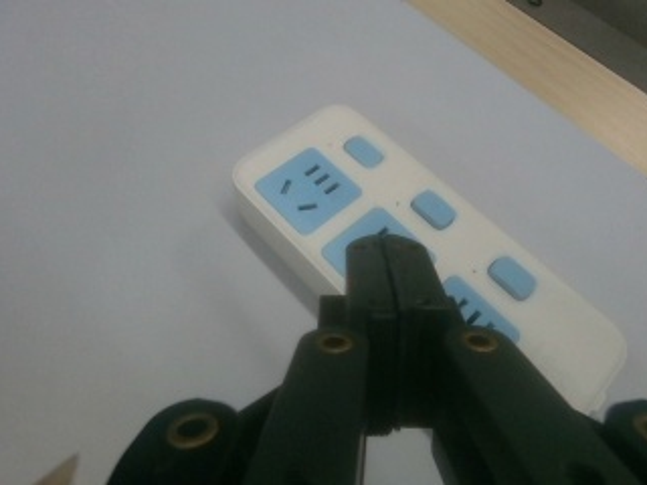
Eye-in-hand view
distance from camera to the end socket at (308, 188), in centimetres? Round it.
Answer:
Around 19 cm.
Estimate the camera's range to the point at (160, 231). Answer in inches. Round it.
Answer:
Around 8 in.
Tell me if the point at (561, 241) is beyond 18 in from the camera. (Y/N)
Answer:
N.
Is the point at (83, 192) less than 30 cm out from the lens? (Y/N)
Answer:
Y.
